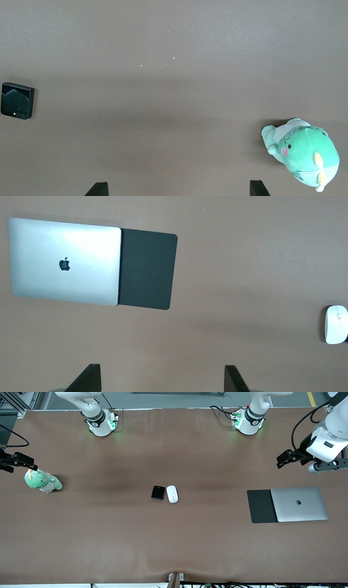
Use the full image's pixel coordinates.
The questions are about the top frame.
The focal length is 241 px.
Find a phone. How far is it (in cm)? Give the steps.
Location: (18, 100)
Endpoints: (0, 99), (32, 102)
Span in the image = sqrt((32 - 0)^2 + (102 - 99)^2) = 32 px
Real span: about 8.0 cm
Distance from the camera = focal length * real span / span in the image = 241 * 8.0 / 32 = 60.2 cm
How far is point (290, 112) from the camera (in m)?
0.591
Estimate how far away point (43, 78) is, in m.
0.601
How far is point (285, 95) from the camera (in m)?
0.584
